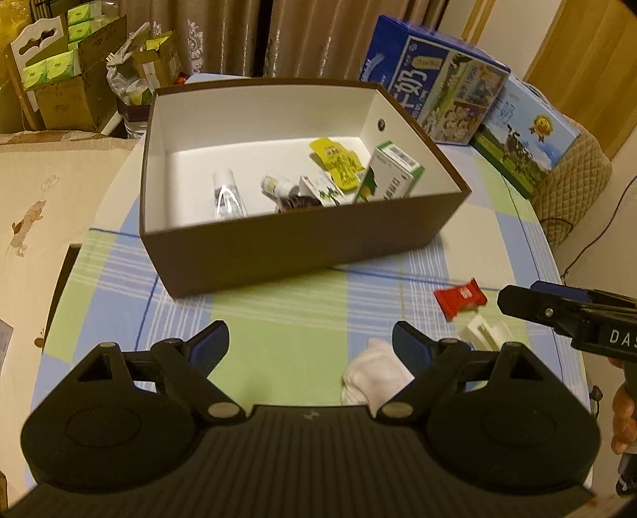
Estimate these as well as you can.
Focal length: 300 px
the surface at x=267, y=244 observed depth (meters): 0.261
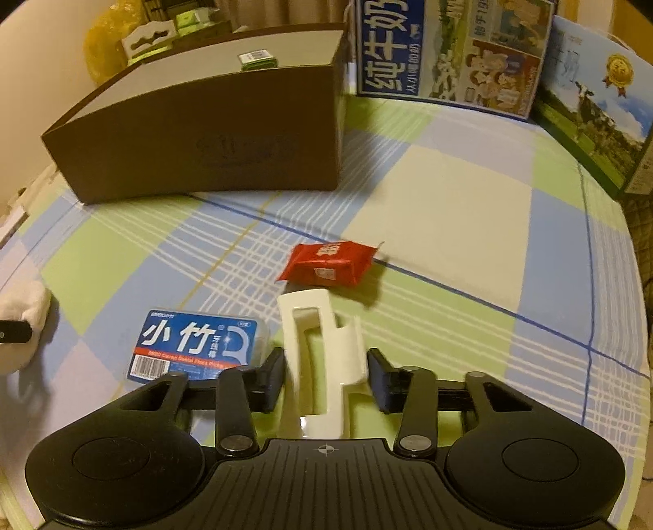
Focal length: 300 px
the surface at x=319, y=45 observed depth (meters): 0.332
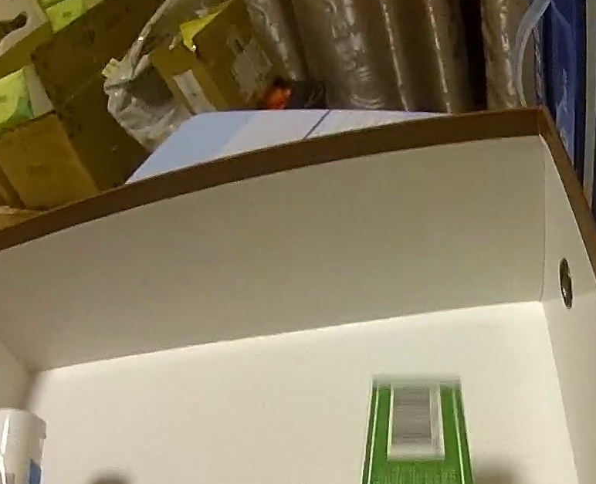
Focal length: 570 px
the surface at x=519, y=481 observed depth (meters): 0.218
